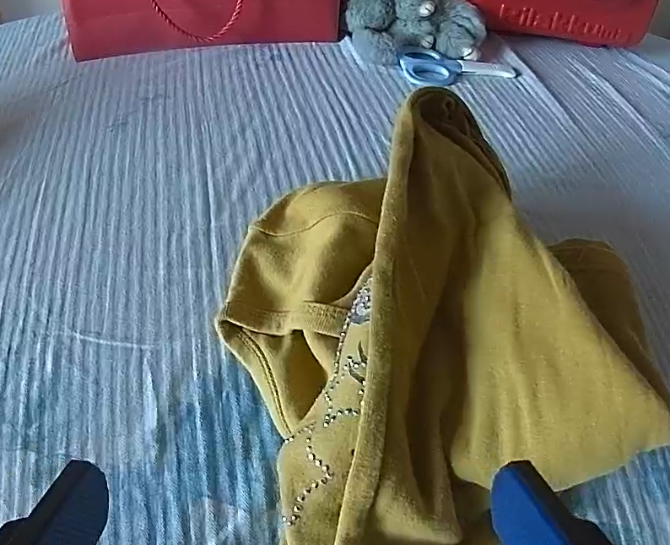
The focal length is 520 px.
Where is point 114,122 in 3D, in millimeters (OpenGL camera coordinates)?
(-182, 130, -397)

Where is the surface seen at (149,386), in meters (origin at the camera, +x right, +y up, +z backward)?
(-0.097, -0.059, -0.255)

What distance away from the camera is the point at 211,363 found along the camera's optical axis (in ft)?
0.875

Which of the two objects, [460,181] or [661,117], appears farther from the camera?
[661,117]

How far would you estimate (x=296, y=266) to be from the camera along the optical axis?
0.288 m

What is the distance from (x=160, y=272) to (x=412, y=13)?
0.356 meters

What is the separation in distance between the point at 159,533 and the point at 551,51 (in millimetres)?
616

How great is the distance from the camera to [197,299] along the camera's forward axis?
292 mm

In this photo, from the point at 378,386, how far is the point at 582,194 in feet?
0.939

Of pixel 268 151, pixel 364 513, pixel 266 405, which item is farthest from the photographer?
pixel 268 151

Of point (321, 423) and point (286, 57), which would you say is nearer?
point (321, 423)

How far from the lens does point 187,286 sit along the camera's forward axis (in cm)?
29.7

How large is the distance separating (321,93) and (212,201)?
0.519ft

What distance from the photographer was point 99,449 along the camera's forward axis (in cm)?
23.1

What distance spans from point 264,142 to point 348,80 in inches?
4.65

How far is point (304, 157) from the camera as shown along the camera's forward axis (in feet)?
1.235

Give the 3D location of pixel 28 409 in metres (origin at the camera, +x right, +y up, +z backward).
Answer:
(-0.166, -0.071, -0.239)

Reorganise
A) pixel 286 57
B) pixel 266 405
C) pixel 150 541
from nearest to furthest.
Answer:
pixel 150 541, pixel 266 405, pixel 286 57

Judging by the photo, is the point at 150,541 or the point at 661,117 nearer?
the point at 150,541

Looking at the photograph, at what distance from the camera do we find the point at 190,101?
41.7 centimetres

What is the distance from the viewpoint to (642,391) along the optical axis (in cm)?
16.5

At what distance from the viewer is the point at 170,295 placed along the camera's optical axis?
0.958 ft

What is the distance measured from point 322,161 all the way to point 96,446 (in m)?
0.247
